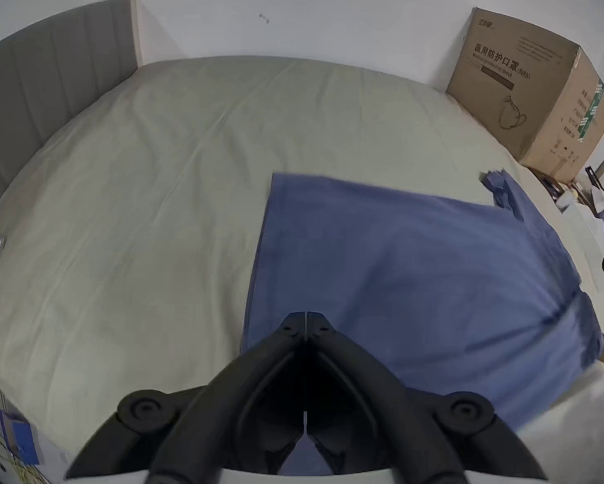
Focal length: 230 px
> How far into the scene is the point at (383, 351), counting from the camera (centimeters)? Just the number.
20.2
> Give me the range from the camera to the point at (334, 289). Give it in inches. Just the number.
9.4
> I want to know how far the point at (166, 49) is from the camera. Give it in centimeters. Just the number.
67.7
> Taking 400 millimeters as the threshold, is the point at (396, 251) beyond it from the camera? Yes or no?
No
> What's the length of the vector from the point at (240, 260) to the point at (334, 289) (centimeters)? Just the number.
10.2
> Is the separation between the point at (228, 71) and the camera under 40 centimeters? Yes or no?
No
